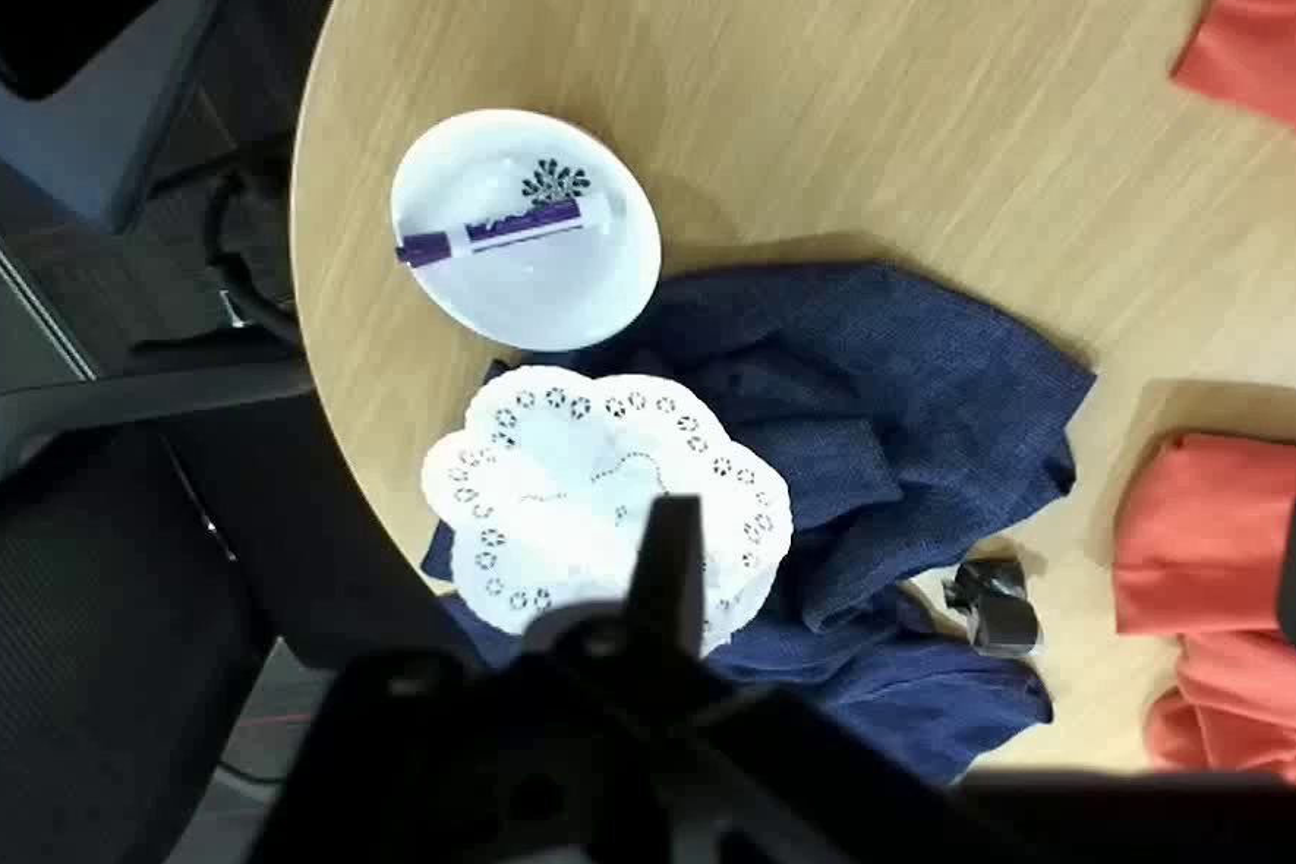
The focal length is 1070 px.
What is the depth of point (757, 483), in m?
0.67
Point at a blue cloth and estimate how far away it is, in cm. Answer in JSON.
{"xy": [899, 397], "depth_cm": 69.2}
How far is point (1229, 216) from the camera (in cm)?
60.6
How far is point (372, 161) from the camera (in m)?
0.63
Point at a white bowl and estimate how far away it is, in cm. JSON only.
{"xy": [548, 295], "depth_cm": 64.4}
